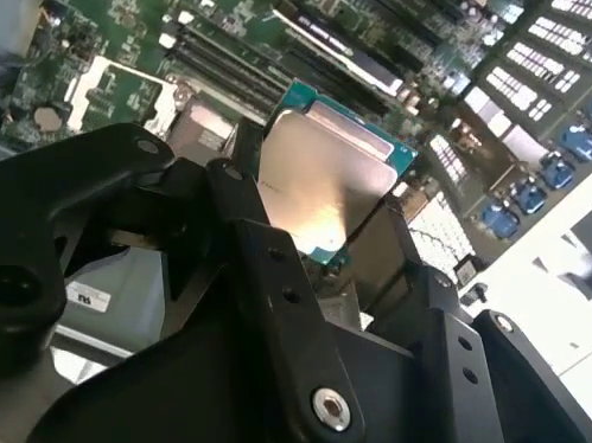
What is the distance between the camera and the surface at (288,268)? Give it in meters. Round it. It's about 0.09 m away.
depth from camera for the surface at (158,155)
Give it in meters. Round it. About 0.10 m from the camera.
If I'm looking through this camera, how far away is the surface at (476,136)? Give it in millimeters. It's 313 mm away.
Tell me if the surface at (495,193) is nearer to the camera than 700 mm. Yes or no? yes
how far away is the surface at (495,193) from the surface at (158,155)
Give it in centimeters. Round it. Somewhere around 23 cm.
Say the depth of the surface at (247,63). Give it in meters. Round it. Its depth is about 0.34 m.
